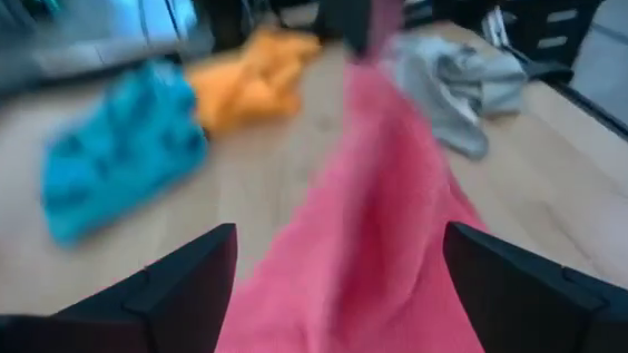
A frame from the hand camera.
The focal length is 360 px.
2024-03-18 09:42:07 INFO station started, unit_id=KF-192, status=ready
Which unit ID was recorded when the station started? The recorded unit ID was KF-192.
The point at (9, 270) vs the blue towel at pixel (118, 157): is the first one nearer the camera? Yes.
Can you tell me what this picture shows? A blurry close view from a gripper shows a pink cloth being lifted, with other coloured cloths behind it.
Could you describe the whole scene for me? Two dark gripper fingers frame a bright pink cloth that rises up from a pale wooden surface. Behind it lie crumpled blue, orange and grey cloths, and there is dark equipment along the far edge. The picture is rather blurry.
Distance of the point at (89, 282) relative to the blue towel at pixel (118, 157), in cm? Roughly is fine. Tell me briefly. Looks like 14 cm.
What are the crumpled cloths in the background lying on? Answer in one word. Table
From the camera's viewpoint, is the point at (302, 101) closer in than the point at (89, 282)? No.
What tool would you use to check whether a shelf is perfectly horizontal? A spirit level
